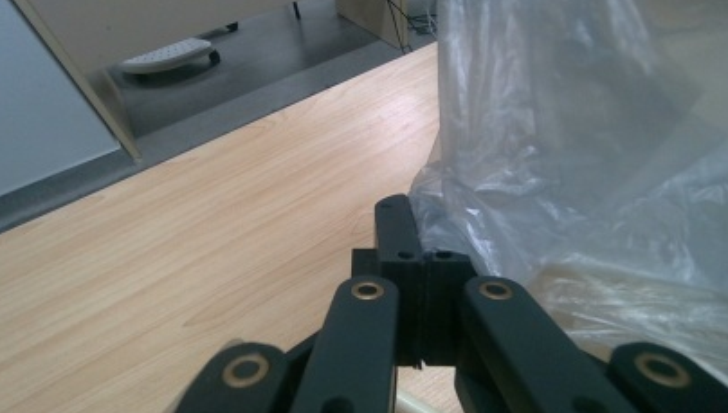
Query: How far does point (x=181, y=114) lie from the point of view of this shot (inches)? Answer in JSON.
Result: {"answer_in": 59.9}
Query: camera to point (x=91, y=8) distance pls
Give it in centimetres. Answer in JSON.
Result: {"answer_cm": 106.7}
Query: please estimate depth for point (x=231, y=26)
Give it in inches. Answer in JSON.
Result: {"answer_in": 76.7}
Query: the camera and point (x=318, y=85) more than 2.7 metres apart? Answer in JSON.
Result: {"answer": false}
